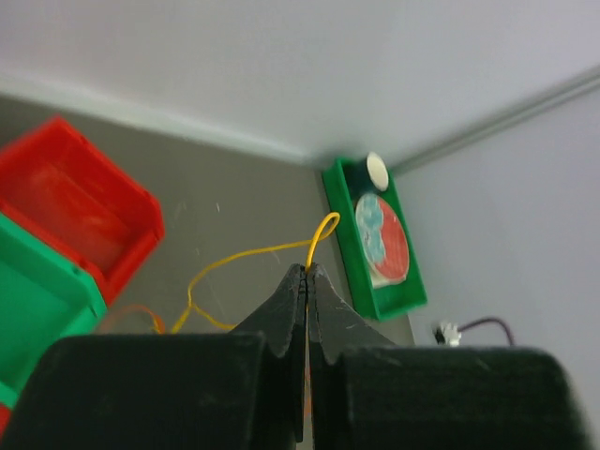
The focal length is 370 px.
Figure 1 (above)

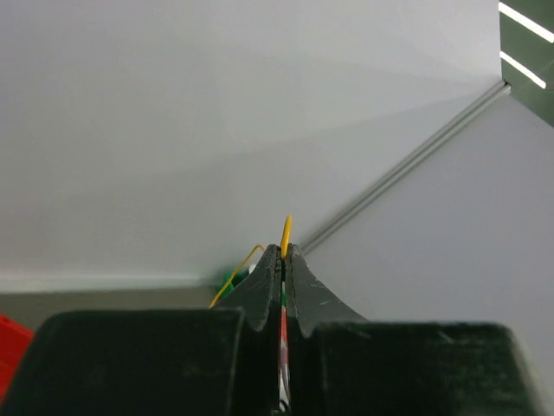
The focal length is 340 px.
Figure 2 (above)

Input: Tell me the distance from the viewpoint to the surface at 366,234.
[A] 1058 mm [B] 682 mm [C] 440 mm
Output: A
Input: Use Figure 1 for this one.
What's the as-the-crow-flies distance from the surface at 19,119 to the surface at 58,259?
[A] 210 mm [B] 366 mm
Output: A
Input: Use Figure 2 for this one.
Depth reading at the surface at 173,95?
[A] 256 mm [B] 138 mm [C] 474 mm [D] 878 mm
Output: C
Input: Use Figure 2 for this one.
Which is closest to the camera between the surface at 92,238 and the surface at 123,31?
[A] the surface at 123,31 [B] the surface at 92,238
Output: A
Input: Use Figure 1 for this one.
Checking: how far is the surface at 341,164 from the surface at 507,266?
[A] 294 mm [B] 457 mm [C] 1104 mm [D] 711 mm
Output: B
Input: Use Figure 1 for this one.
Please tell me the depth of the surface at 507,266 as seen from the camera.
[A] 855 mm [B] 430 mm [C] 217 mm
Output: A
